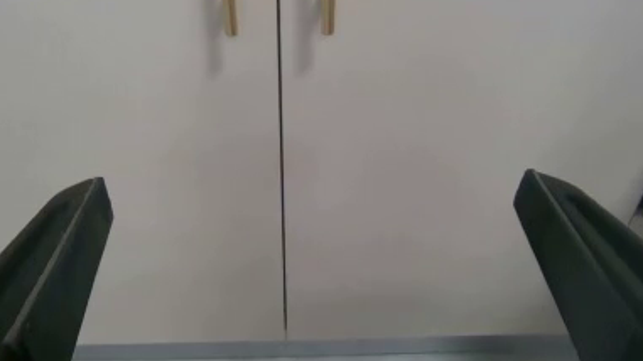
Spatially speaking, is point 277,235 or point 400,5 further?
point 277,235

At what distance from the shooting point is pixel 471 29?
519 millimetres

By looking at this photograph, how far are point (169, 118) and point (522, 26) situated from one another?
34.6 cm

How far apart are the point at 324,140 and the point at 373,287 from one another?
0.243 meters

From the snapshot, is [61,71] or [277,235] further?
[277,235]

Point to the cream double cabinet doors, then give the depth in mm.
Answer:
(277, 76), 529 mm

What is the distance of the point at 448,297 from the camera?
0.748m

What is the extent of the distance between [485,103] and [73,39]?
401 millimetres

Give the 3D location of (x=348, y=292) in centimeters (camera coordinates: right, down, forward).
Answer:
(3.5, 15.1, 72.5)

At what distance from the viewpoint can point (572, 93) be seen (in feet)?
1.871

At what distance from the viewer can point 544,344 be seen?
889 millimetres

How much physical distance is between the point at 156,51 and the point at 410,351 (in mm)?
608

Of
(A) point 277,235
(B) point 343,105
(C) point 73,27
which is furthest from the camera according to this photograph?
(A) point 277,235

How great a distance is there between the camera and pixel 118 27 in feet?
1.588

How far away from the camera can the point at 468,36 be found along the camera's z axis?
523 mm

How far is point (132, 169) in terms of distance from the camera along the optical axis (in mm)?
575

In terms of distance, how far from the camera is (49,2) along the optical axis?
46.4 centimetres

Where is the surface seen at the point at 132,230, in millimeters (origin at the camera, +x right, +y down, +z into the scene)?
(-225, 59, 626)
